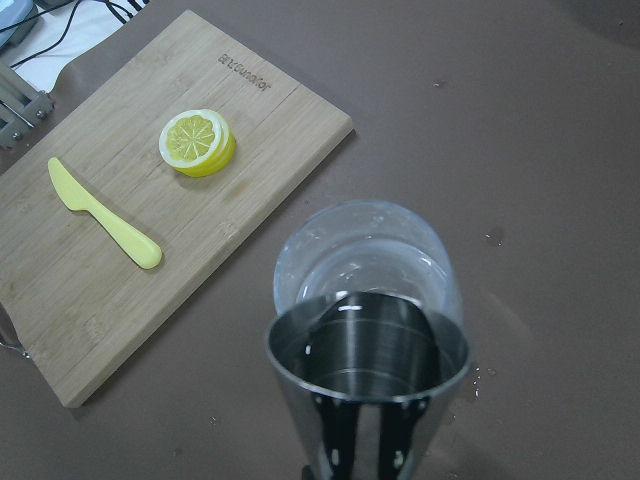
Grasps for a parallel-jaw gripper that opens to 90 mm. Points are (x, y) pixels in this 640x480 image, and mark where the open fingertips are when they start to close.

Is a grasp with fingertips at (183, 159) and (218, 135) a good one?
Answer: No

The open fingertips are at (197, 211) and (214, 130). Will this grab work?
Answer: No

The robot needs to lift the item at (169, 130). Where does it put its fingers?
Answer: [[162, 175], [238, 120]]

